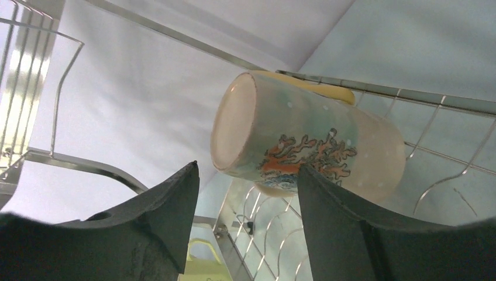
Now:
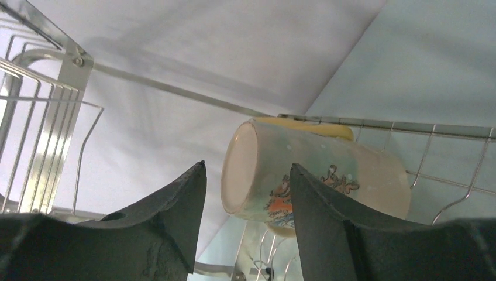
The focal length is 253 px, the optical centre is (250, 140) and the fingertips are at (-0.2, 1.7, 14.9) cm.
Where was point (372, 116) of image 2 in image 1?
[374, 81]
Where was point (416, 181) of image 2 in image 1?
[413, 153]
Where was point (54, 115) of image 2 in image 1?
[23, 42]
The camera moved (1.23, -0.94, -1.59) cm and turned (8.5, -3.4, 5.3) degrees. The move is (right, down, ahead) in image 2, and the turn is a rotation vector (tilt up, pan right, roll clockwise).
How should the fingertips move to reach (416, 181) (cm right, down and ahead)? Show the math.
Same point in image 1: (413, 153)
Lens distortion: small
Corrected for the turn = (413, 153) rotated by (-8.5, 3.4, -5.3) degrees = (440, 176)
Disparity in x = 440 − 416 = 24 px
Pixels from centre = 440 − 250 = 190 px
Depth = (focal length × move right − pixels from centre × move ahead) ÷ disparity = (253 × 1.23 − 190 × (-1.59)) ÷ 24 = (311.19 − (-302.1)) ÷ 24 = 613.29 ÷ 24 = 25.6 cm
Right of the camera ≈ 17.1 cm
Down from the camera ≈ 4.1 cm
Offset = (right, down, depth) − fingertips = (17.1, 4.1, 25.6) − (-0.2, 1.7, 14.9) = (17.3, 2.4, 10.7) cm
If I closed now, would that point be between the fingertips? no
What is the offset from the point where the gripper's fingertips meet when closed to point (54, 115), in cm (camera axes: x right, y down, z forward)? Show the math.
Same point in image 1: (23, 42)
Lens distortion: small
Corrected for the turn = (23, 42) rotated by (-8.5, 3.4, -5.3) degrees = (51, 105)
Disparity in y = 105 − 115 = -10 px
Pixels from centre = 105 − 140 = -35 px
Depth = (focal length × move down − pixels from centre × move ahead) ÷ disparity = (253 × (-0.94) − (-35) × (-1.59)) ÷ (-10) = (-237.82 − 55.65) ÷ (-10) = -293.47 ÷ (-10) = 29.3 cm
Right of the camera ≈ -22.9 cm
Down from the camera ≈ -2.9 cm
Offset = (right, down, depth) − fingertips = (-22.9, -2.9, 29.3) − (-0.2, 1.7, 14.9) = (-22.7, -4.6, 14.4) cm
If I closed now, would that point be between the fingertips? no
